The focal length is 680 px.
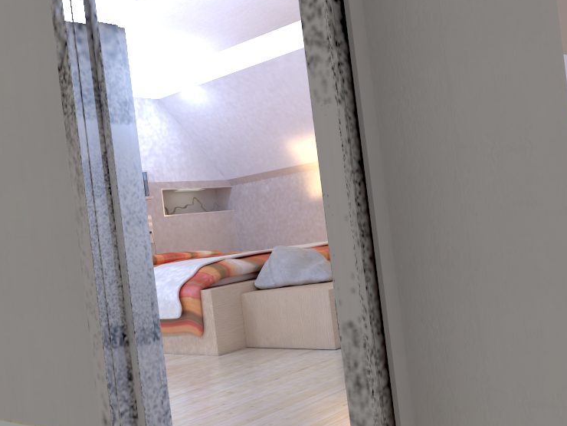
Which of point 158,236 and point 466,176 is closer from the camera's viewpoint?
point 466,176

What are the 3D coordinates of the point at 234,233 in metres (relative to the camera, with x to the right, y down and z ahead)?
(-0.58, 0.24, 7.99)

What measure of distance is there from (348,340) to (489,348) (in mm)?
288

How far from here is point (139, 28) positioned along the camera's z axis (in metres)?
5.54

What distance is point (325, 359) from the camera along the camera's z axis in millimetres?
3188

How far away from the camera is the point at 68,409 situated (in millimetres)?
2508

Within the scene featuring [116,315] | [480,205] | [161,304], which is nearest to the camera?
[480,205]

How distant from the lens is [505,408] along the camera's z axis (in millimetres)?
1351

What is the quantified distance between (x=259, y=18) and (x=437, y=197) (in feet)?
14.7

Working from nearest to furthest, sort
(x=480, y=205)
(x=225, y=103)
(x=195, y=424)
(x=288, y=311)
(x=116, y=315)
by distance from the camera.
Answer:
(x=480, y=205) < (x=116, y=315) < (x=195, y=424) < (x=288, y=311) < (x=225, y=103)

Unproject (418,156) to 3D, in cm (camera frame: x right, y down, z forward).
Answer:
(29, -12, 145)

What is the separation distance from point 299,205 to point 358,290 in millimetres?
5987

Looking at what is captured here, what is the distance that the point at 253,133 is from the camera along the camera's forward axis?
7.15 m

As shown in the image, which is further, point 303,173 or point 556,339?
point 303,173

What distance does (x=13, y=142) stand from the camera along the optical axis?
2657mm

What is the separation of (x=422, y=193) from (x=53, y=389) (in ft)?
5.77

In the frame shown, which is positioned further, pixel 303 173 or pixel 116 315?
pixel 303 173

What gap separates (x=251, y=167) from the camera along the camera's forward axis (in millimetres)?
7612

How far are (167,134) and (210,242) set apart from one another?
129 cm

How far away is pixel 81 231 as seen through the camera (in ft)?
6.72

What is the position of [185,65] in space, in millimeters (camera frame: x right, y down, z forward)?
(-974, -1460, 6821)

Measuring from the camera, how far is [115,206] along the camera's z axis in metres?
2.07

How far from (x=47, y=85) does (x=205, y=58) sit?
4.29 m
